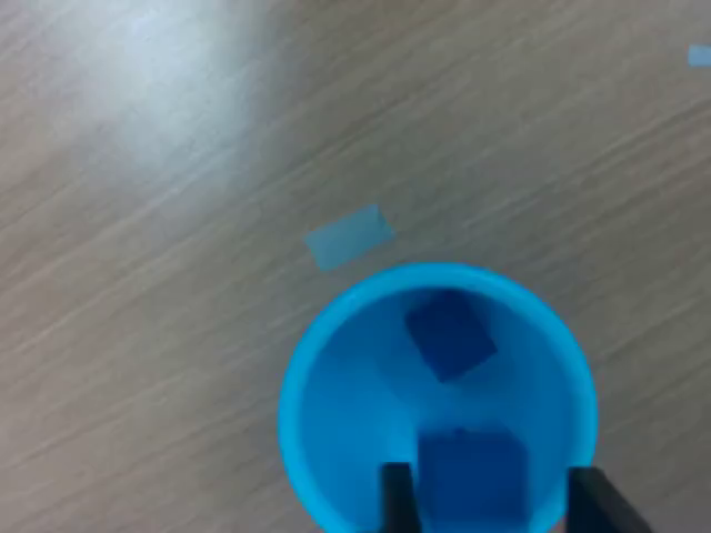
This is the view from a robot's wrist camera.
Operator: distance from camera to the spot at (633, 297)? Use cm.
Robot: 28.0 cm.
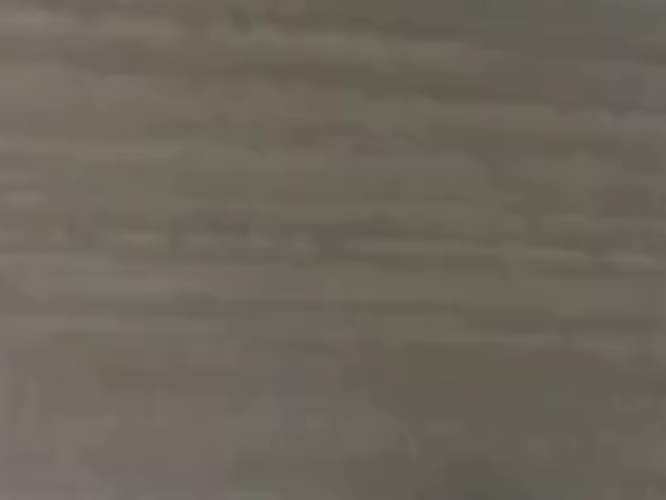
Operator: distance from camera to the spot at (77, 35)? Use cm.
Robot: 18.6 cm.
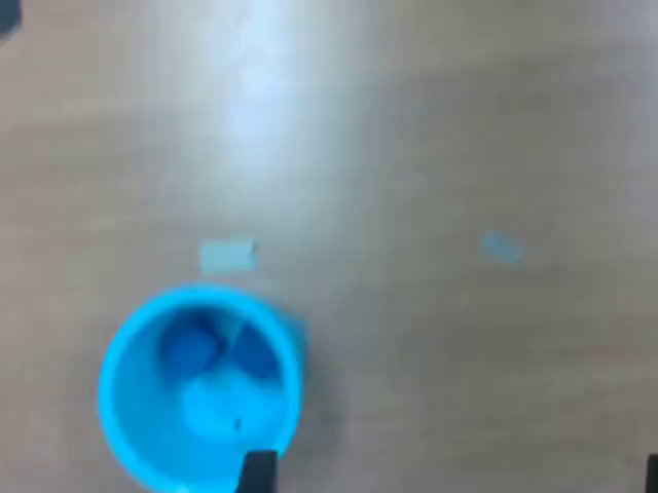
Operator: distance from camera to the spot at (118, 441)? Use cm.
Robot: 30.1 cm.
